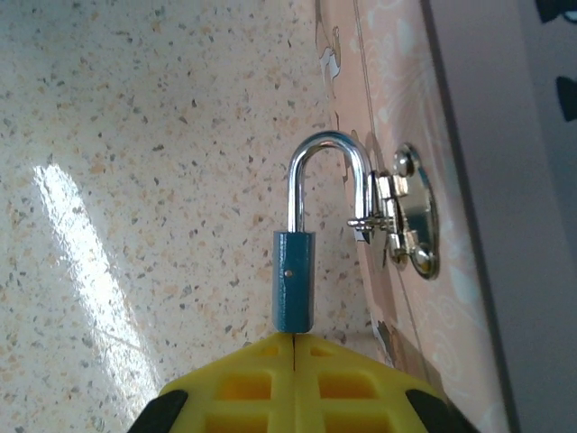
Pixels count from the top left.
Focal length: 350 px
How far back from the lens is the point at column 282, row 218 in centimetres? Digits only.
=> 13.4
The point at column 448, row 93 and the point at column 122, row 79: which is further from the camera?
=> point at column 122, row 79
In this image, which is closer: the point at column 299, row 290 or the point at column 516, row 95?
=> point at column 516, row 95
How far does the point at column 122, row 67 lie from the point of view of this shot in centimetres? Digits only.
=> 13.6
Say how far the point at column 123, row 269 is from the point at column 448, row 93. Answer in centimetres. Digits only.
=> 12.4
